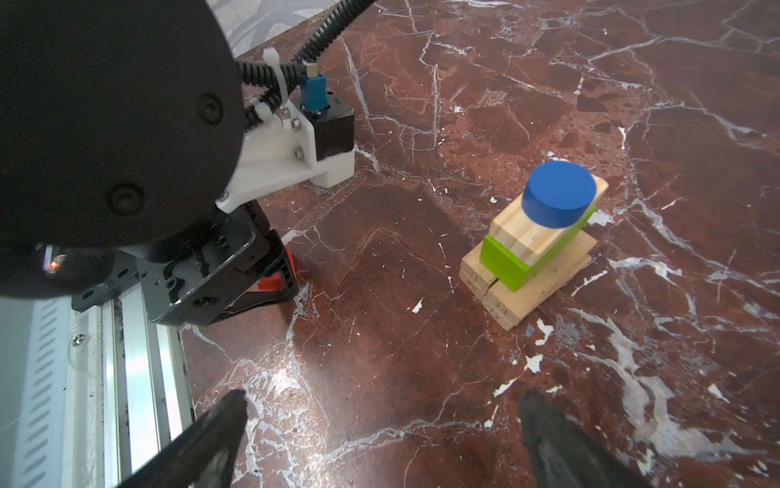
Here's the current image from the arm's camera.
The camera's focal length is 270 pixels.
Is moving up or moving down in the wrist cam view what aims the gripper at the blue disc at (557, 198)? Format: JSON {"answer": "up"}
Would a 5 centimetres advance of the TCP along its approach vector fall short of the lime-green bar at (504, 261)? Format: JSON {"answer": true}
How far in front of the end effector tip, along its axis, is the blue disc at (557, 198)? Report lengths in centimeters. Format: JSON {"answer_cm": 6.6}
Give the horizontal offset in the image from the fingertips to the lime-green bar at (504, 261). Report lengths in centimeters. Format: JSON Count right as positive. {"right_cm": 7.6}
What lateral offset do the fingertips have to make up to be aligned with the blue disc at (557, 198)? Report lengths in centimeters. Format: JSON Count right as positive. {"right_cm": 8.8}
